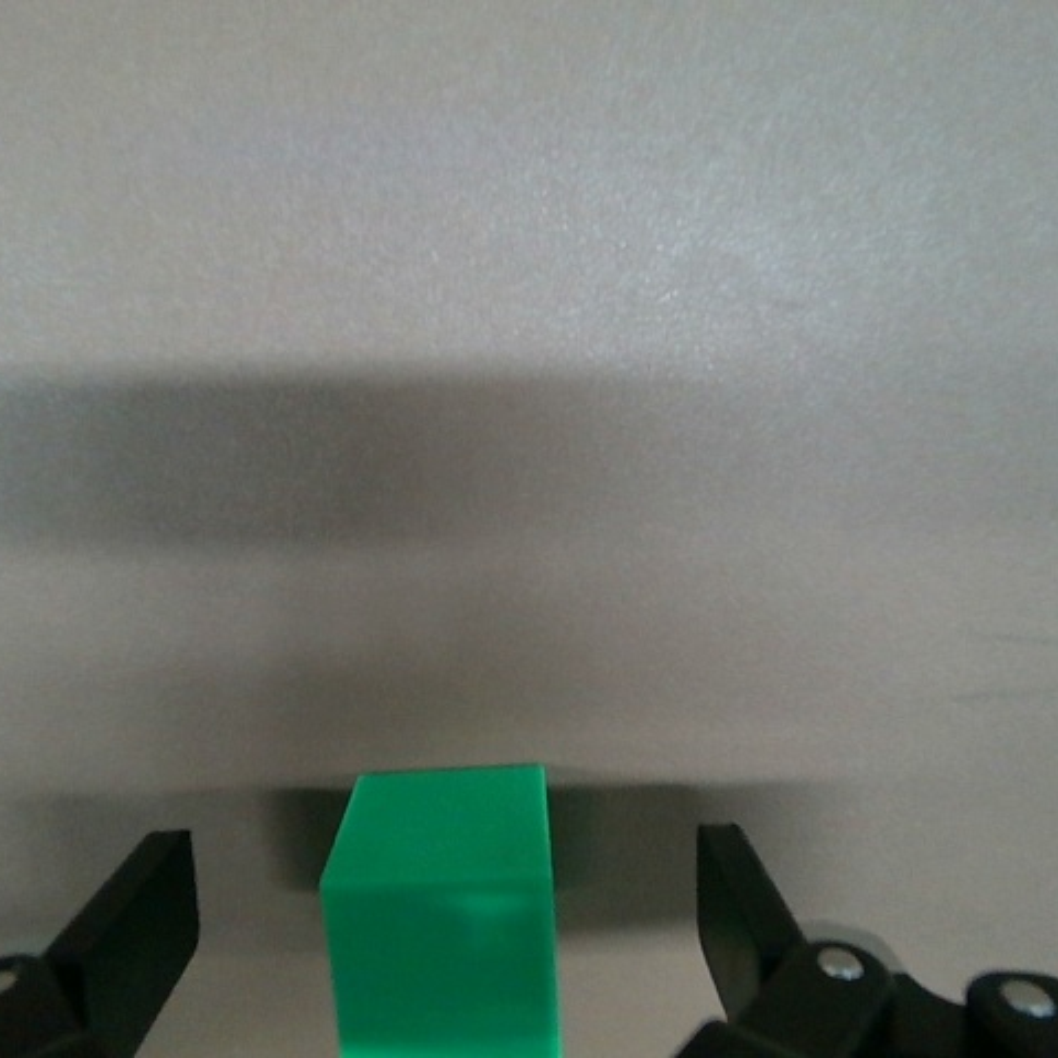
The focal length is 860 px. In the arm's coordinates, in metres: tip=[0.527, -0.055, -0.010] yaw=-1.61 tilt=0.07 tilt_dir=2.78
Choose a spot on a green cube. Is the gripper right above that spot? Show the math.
Green cube: pixel (446, 937)
Spot straight below the gripper: (447, 842)
Offset right in the picture ~ 0.003 m
Offset up in the picture ~ 0.004 m
Picture right, in the arm's axes = (cos(yaw), sin(yaw)) = (cos(-1.61), sin(-1.61)) = (-0.039, -0.999)
Picture up, in the arm's axes = (-sin(yaw), cos(yaw)) = (0.999, -0.039)
Move = offset right * picture right + offset up * picture up = 0.003 * (-0.039, -0.999) + 0.004 * (0.999, -0.039) = (0.004, -0.003) m
Target = tip + move = (0.527, -0.055) + (0.004, -0.003) = (0.531, -0.058) m
Length of the move = sqrt(0.004**2 + (-0.003)**2) = 0.005 m
Lined up (within 0.02 m)? 0.005 < 0.02, so yes
